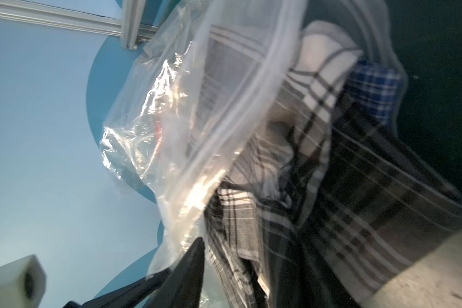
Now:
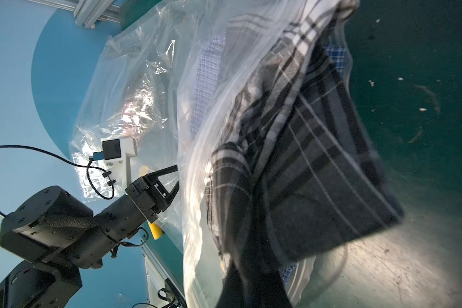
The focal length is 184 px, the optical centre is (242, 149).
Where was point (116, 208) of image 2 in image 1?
moved
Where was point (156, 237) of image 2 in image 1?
hidden
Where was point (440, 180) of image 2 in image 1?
out of view
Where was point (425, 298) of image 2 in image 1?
out of view
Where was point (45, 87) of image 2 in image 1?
[96, 104]
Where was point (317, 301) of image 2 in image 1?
out of view
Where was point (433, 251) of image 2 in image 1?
out of view
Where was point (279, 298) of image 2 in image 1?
on the gripper
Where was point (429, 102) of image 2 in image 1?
out of view
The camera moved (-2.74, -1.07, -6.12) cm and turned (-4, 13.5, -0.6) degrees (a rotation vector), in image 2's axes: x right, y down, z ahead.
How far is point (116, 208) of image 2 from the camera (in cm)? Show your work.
Match in image 1: it moved, so can't triangulate
Depth ≈ 28.0 cm
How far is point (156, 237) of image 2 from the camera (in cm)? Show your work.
Match in image 1: hidden, so can't triangulate
Depth ≈ 50.8 cm
